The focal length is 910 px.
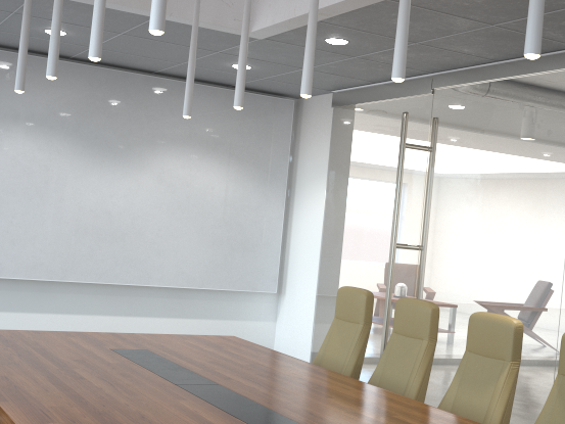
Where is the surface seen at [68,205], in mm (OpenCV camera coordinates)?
(-2407, -68, 10284)

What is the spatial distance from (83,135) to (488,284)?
491cm

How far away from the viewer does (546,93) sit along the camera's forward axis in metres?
7.72

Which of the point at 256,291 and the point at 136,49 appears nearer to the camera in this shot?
the point at 136,49

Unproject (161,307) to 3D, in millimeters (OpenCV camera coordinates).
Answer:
(-1465, 1156, 11046)

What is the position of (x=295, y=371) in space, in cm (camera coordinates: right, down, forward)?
(9, 102, 581)

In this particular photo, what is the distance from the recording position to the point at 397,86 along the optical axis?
31.8 ft

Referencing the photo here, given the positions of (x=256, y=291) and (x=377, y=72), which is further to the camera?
(x=256, y=291)

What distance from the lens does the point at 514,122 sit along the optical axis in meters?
8.04

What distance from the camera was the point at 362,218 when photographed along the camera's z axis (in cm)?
1012

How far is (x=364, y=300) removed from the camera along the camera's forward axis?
6.72 m

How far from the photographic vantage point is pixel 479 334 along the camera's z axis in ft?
18.1

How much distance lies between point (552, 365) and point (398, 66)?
12.1ft

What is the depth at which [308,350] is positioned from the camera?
1098 centimetres

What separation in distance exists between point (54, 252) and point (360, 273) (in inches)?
135

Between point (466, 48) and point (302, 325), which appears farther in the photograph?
point (302, 325)

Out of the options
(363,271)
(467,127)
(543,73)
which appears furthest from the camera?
(363,271)

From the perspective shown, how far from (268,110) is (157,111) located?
4.77ft

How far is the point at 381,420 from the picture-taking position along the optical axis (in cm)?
449

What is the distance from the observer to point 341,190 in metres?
10.6

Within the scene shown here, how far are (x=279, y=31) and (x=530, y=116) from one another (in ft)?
7.57

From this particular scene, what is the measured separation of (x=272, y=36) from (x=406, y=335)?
3228mm

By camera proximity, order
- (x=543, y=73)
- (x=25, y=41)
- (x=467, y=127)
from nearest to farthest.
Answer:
1. (x=25, y=41)
2. (x=543, y=73)
3. (x=467, y=127)
